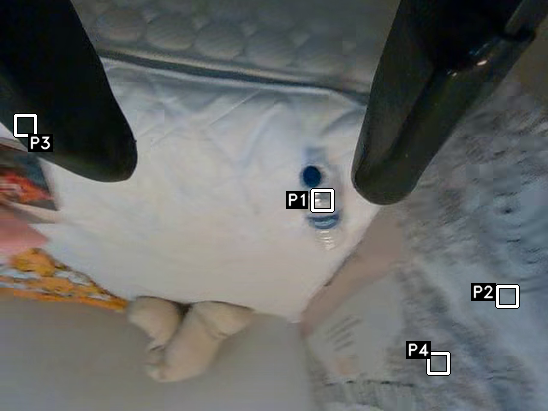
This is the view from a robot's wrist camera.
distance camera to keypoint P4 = 50.4 centimeters.
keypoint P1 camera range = 47.9 centimeters.
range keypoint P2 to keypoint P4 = 21.5 centimeters.
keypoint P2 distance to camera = 34.2 centimeters.
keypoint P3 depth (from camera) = 6.8 centimeters.
